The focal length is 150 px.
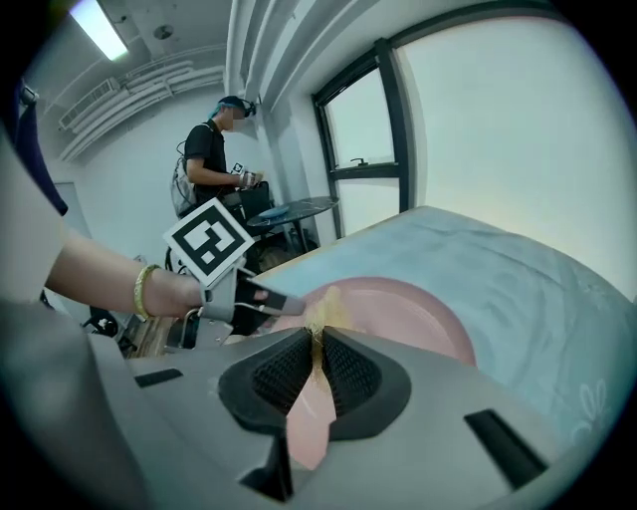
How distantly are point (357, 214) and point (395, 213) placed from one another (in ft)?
1.537

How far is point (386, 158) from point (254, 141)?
75.37 inches

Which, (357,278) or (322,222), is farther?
(322,222)

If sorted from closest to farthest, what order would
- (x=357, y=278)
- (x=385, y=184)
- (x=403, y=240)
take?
(x=357, y=278)
(x=403, y=240)
(x=385, y=184)

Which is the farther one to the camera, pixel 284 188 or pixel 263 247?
pixel 263 247

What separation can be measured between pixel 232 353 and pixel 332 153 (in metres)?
1.713

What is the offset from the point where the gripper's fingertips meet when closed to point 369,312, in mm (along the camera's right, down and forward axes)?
(87, 38, 110)

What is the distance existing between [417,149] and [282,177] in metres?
1.727

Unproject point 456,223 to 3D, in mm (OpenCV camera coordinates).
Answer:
(466, -101, 396)

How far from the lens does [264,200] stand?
82.00 inches

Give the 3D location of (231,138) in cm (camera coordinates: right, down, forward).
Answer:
(-125.0, -165.0, 167.4)

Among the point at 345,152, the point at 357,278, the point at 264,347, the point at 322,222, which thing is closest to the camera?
the point at 264,347

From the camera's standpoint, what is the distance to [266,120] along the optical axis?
1.502m

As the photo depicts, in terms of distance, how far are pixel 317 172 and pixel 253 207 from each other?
44.21 inches

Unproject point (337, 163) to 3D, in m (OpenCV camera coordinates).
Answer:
(0.207, -0.940, 1.433)

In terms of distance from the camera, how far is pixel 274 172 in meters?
1.851

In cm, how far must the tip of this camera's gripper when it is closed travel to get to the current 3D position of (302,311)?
11.3

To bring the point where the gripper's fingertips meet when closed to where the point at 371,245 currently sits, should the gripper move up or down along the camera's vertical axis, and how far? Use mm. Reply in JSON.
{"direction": "up", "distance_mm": 74}

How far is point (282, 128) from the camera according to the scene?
4.695ft

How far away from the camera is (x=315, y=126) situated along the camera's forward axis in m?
1.246

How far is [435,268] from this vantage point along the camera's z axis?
26.3cm

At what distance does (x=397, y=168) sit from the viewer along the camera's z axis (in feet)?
2.739

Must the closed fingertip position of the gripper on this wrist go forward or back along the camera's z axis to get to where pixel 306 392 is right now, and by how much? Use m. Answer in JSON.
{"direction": "forward", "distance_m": 0.033}

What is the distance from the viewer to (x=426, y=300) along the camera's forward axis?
7.17 inches

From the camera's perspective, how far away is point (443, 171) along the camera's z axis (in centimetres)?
64.7

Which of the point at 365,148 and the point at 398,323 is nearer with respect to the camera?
the point at 398,323

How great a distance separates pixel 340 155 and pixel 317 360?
1647 mm
